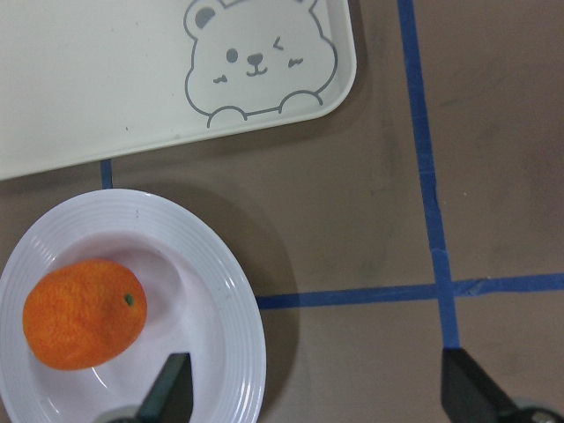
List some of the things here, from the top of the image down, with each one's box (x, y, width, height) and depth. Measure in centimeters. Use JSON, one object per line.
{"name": "white bear tray", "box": [0, 0, 356, 180], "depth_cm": 33.3}
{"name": "white plate", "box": [0, 189, 266, 234], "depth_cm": 29.0}
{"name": "orange tangerine", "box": [23, 258, 124, 112], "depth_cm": 25.6}

